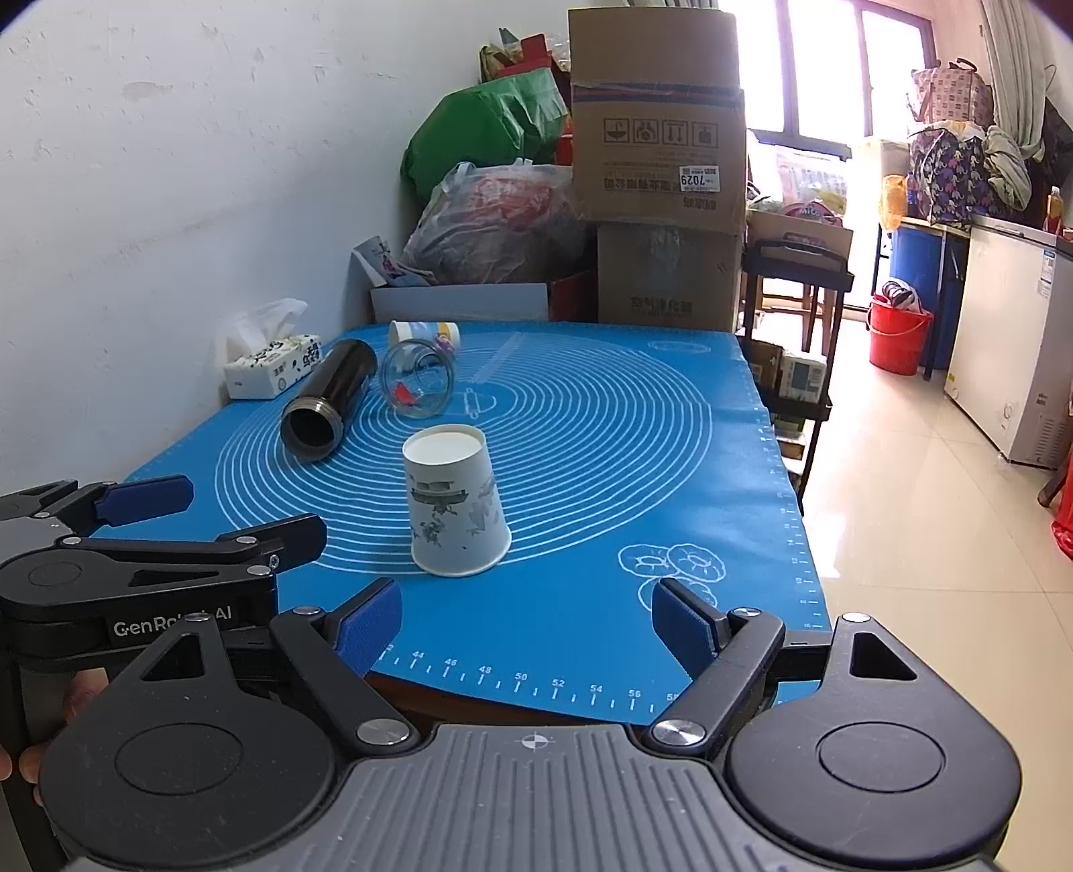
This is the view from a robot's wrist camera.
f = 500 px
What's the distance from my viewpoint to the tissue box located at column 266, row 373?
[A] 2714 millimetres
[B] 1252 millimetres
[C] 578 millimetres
[C] 578 millimetres
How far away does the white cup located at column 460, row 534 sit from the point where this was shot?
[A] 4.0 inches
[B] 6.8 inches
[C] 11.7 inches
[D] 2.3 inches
[C] 11.7 inches
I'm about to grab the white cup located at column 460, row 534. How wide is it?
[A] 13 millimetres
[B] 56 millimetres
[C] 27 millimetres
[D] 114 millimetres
[B] 56 millimetres
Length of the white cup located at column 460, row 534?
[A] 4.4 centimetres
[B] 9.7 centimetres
[B] 9.7 centimetres
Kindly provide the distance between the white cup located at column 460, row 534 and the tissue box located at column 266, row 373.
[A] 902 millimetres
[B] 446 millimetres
[B] 446 millimetres
